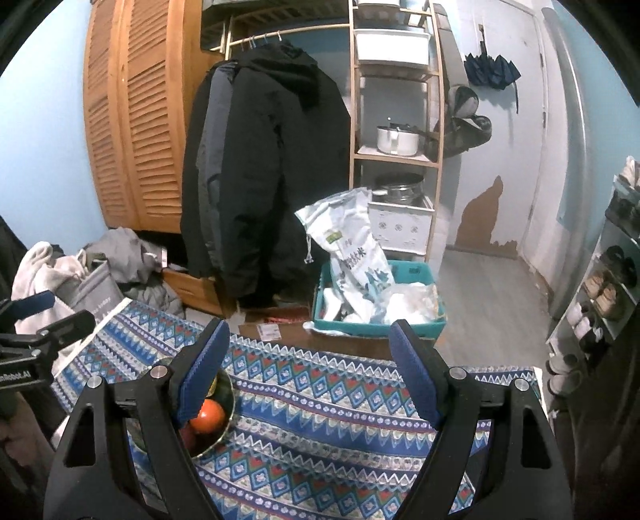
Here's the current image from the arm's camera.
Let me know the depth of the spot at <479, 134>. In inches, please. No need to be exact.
22 inches

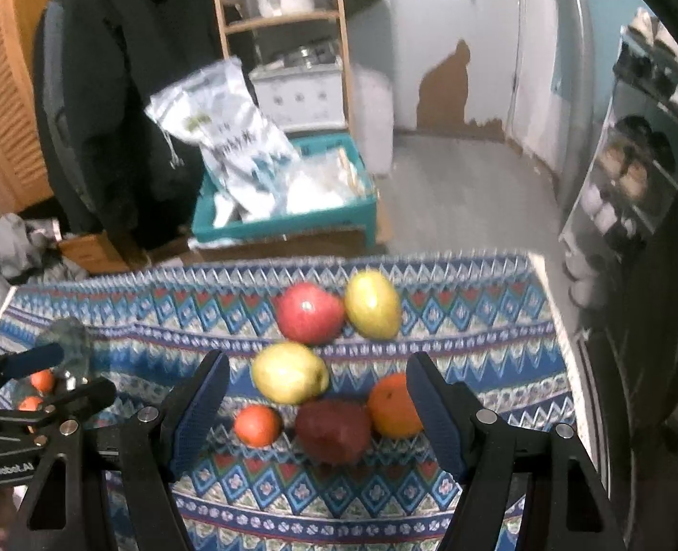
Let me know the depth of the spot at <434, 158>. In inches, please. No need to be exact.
52 inches

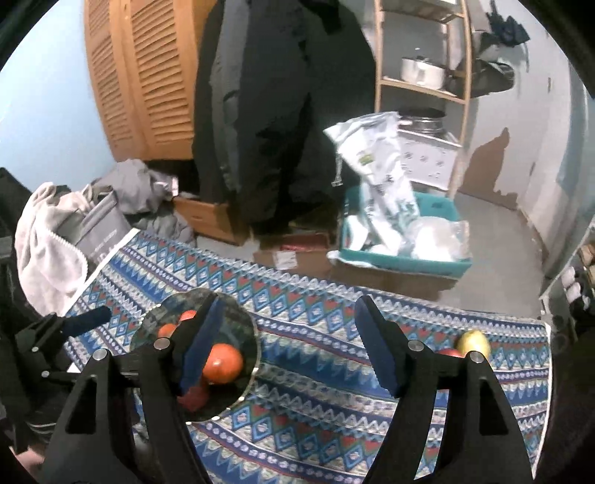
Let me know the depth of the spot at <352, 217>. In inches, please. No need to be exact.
25 inches

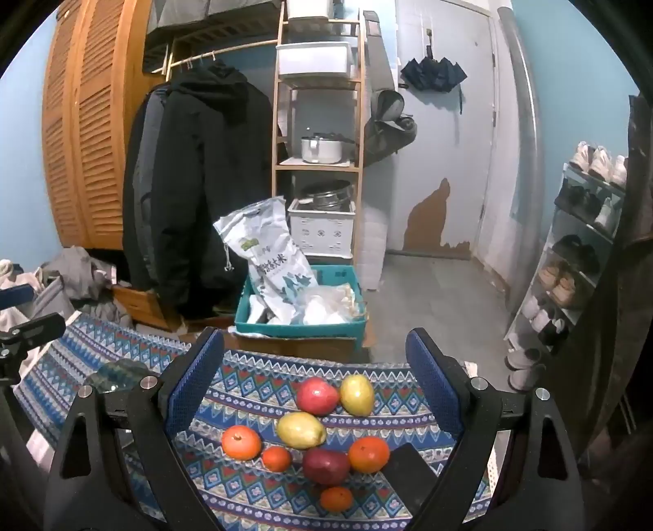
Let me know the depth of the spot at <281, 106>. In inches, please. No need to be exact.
37 inches

